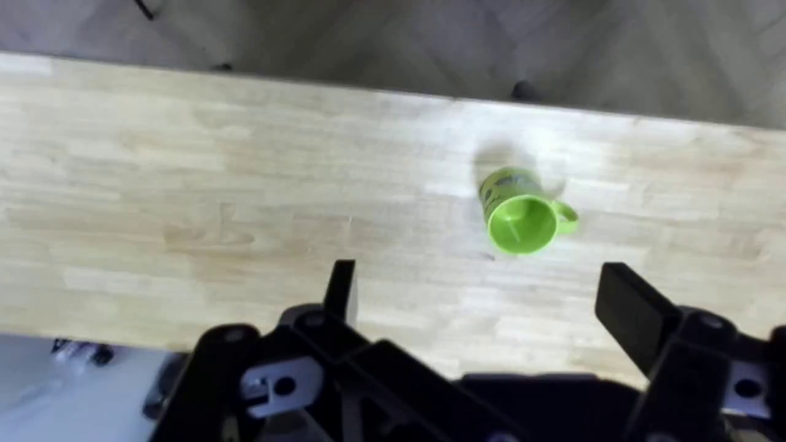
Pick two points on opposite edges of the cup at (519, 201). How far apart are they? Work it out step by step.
Real span ≈ 11.8 cm
Edges: (501, 169), (545, 246)
Apparent span = √((545 - 501)² + (246 - 169)²) = 89 px
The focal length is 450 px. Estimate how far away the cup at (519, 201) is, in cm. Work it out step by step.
Distance from the camera = focal length · real span / apparent span = 450 · 11.8 / 89 = 59.7 cm
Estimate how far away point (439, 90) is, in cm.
126.9
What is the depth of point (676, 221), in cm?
63.8
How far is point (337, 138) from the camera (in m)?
0.611
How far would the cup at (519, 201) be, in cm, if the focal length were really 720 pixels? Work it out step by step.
Distance from the camera = focal length · real span / apparent span = 720 · 11.8 / 89 = 95.5 cm
